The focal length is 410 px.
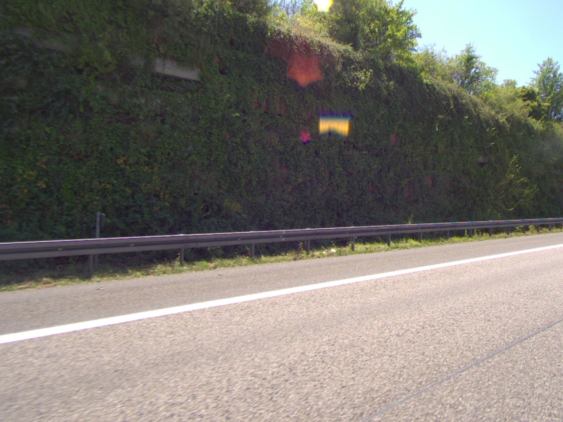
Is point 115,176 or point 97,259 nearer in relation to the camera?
point 97,259

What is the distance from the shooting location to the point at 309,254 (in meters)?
11.8

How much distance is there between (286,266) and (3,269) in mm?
6218

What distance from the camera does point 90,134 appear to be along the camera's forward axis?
11348 millimetres

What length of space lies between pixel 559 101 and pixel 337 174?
127ft

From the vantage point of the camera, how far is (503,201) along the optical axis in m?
24.4

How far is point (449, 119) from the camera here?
76.7ft

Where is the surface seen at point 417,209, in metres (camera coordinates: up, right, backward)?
(0.08, 6.72, -19.92)

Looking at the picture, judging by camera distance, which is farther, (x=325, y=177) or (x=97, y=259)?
(x=325, y=177)

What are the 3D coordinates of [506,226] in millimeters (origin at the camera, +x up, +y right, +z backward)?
(-879, 13151, -23331)

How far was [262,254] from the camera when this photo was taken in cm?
1278

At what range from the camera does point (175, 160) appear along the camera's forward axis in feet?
42.4

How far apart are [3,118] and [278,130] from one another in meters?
8.58

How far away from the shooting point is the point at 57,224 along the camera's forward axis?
10.6 m

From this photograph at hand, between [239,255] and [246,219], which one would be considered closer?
[239,255]

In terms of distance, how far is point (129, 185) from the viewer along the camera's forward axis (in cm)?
1196

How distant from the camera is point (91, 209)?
11.1m

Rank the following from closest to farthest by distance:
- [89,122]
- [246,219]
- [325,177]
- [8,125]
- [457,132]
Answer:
[8,125]
[89,122]
[246,219]
[325,177]
[457,132]

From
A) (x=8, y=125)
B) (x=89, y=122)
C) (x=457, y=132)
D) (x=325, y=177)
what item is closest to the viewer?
(x=8, y=125)

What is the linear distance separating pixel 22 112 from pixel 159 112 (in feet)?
11.6

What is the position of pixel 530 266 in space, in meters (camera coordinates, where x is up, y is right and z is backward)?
(-1.30, 6.08, -9.72)

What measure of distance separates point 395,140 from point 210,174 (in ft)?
35.5

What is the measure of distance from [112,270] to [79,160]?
385cm
